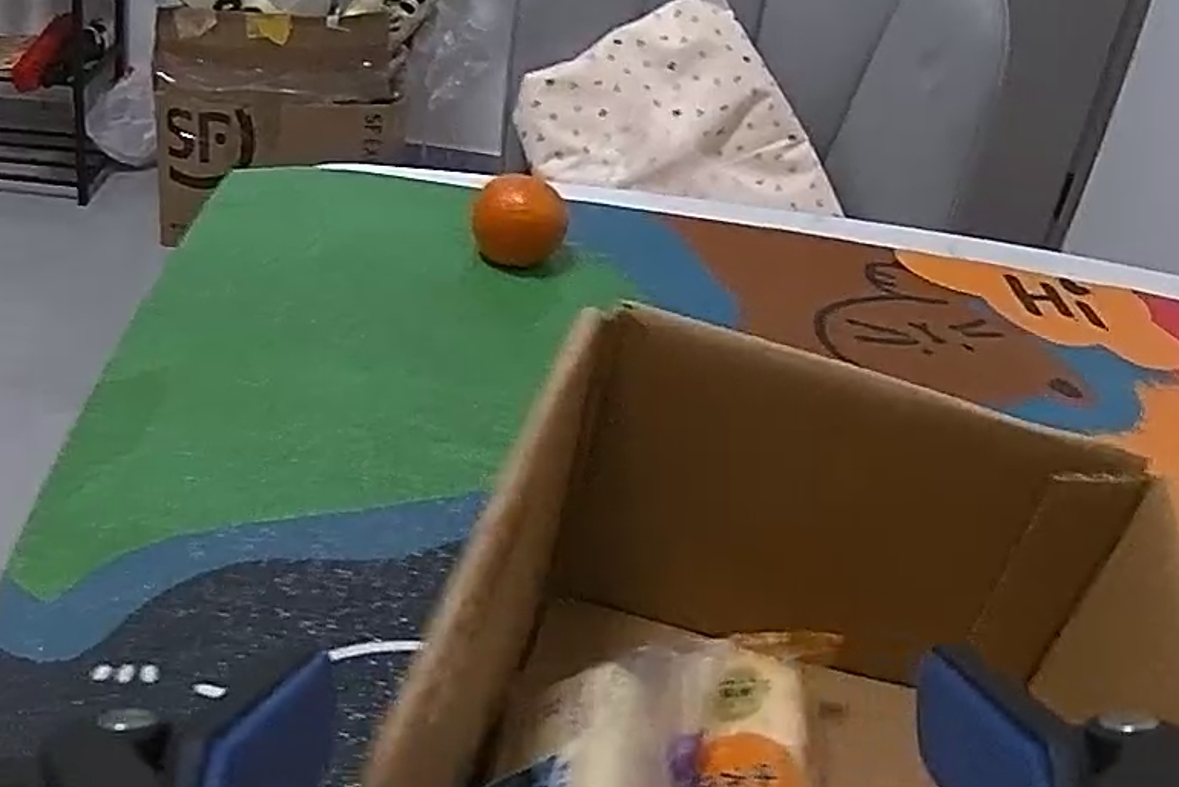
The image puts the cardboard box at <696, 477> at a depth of 11.9 in.
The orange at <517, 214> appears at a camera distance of 19.2 in.
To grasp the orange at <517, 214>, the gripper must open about 1.7 in.
